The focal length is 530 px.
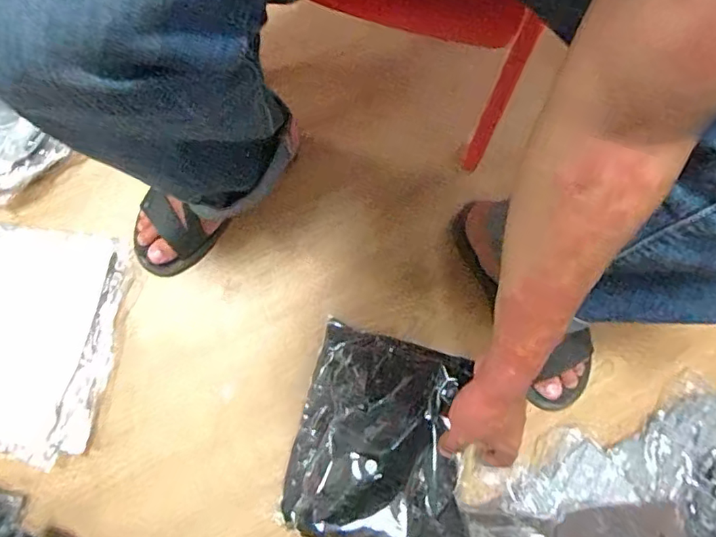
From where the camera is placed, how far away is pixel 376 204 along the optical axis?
0.738 metres

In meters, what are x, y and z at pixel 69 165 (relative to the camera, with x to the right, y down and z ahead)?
(-0.393, -0.140, 0.671)

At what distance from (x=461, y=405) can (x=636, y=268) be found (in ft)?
0.632

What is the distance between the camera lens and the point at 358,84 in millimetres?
732

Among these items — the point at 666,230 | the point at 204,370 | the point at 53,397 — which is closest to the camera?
the point at 666,230

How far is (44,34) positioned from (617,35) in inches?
10.83

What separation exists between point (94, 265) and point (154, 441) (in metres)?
0.227

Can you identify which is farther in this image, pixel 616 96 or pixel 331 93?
pixel 331 93

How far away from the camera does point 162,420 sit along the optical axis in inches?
25.44

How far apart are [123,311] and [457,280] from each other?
0.430m

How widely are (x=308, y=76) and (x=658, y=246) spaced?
1.593 ft

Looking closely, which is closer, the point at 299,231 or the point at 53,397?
the point at 53,397

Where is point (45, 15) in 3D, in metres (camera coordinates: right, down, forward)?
(-0.132, -0.107, 0.200)

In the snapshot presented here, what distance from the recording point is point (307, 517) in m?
0.598

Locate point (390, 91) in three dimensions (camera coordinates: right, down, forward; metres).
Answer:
(0.045, -0.257, 0.741)

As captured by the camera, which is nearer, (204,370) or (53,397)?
(53,397)

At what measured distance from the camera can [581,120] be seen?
1.050 feet

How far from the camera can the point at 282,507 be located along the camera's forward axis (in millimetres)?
630

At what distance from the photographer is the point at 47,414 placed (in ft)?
1.918

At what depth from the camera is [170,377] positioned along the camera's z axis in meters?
0.654

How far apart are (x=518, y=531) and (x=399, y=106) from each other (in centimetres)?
53.6

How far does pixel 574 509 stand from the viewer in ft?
2.173

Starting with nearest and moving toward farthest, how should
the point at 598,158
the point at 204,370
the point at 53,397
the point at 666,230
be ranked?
the point at 598,158
the point at 666,230
the point at 53,397
the point at 204,370
